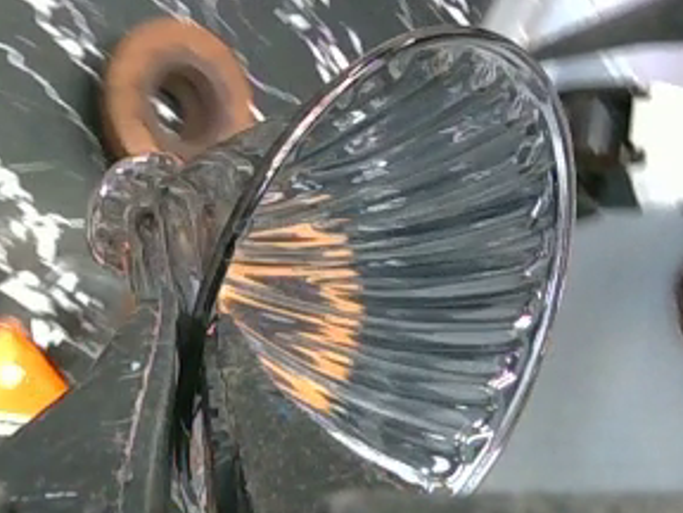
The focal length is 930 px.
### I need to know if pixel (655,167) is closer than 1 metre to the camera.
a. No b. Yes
b.

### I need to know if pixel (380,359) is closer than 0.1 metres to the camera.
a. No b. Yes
a.

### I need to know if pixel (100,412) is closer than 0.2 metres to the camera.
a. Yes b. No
a.

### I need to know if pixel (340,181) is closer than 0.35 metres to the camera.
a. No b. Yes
b.

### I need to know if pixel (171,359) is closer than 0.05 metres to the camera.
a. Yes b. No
b.

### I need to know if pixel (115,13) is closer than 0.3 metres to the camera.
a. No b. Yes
a.

